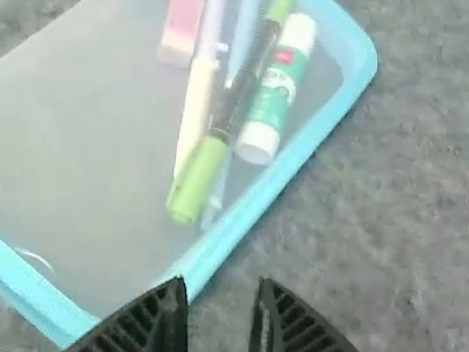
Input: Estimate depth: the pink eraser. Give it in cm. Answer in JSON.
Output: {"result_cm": 27.1}
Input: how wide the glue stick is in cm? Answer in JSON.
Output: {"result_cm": 1.9}
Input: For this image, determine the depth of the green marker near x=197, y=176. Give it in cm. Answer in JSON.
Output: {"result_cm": 24.5}
